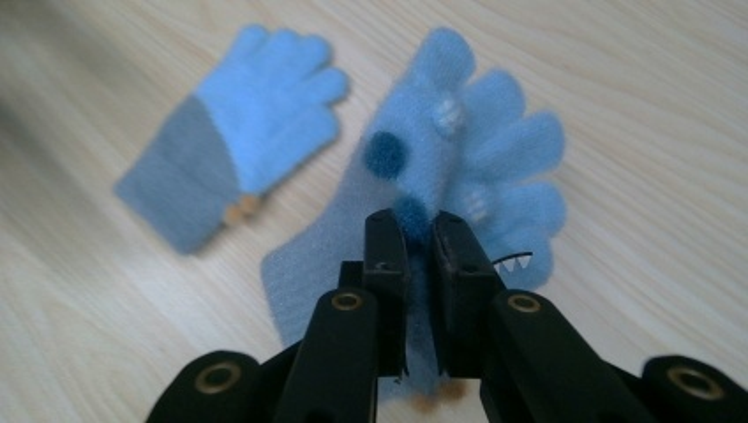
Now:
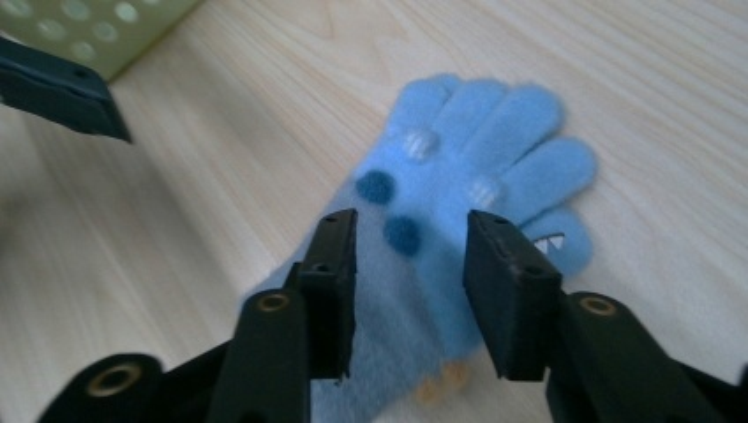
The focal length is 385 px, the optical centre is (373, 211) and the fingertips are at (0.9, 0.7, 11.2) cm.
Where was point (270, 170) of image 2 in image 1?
[119, 95]
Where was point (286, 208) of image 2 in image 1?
[134, 123]
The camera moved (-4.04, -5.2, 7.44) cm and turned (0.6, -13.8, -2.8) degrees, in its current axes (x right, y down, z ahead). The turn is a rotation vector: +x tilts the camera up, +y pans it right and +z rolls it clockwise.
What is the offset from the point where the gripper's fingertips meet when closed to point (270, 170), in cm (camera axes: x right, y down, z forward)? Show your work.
Same point in image 1: (119, 95)
Lens distortion: small
With the camera's turn undone = (119, 95) rotated by (-0.6, 13.8, 2.8) degrees = (241, 103)
Parallax in y = 103 - 170 = -67 px
Pixels from centre = 103 - 211 = -108 px
Depth = (focal length * move down - pixels from centre * move ahead) / parallax = (385 * (-5.2) - (-108) * 7.44) / (-67) = (-2002 - (-803.52)) / (-67) = -1198.48 / (-67) = 17.9 cm
Right of the camera = (x - centre x) * depth / focal length = (270 - 373) * 17.9 / 385 = -4.8 cm
Down from the camera = (y - centre y) * depth / focal length = (170 - 211) * 17.9 / 385 = -1.9 cm
From the fingertips = (right, down, depth) - fingertips = (-4.8, -1.9, 17.9) - (0.9, 0.7, 11.2) = (-5.7, -2.6, 6.7) cm
Is that point where the fingertips would close? no
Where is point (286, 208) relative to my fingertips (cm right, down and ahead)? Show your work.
Same point in image 1: (134, 123)
Lens distortion: small
With the camera's turn undone = (134, 123) rotated by (-0.6, 13.8, 2.8) degrees = (252, 128)
Parallax in y = 128 - 208 = -80 px
Pixels from centre = 128 - 211 = -83 px
Depth = (focal length * move down - pixels from centre * move ahead) / parallax = (385 * (-5.2) - (-83) * 7.44) / (-80) = (-2002 - (-617.52)) / (-80) = -1384.48 / (-80) = 17.3 cm
Right of the camera = (x - centre x) * depth / focal length = (286 - 373) * 17.3 / 385 = -3.9 cm
Down from the camera = (y - centre y) * depth / focal length = (208 - 211) * 17.3 / 385 = -0.1 cm
From the fingertips = (right, down, depth) - fingertips = (-3.9, -0.1, 17.3) - (0.9, 0.7, 11.2) = (-4.8, -0.8, 6.1) cm
Is that point where the fingertips would close? no
